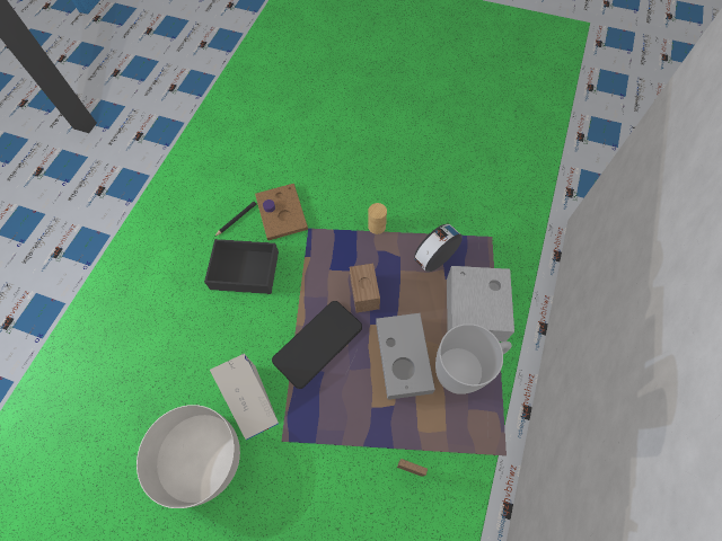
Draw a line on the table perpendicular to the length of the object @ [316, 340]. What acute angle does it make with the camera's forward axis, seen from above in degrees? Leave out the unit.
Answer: 46
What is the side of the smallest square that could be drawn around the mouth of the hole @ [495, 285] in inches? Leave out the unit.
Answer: 0.8
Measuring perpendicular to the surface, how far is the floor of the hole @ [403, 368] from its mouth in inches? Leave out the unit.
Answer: 0.6
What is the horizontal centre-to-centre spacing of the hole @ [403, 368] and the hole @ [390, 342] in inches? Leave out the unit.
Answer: 1.8
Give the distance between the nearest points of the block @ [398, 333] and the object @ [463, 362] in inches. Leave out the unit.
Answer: 0.3
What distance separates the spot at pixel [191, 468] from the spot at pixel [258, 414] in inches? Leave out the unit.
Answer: 4.9
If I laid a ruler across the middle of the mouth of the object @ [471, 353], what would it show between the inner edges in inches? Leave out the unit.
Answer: 3.4
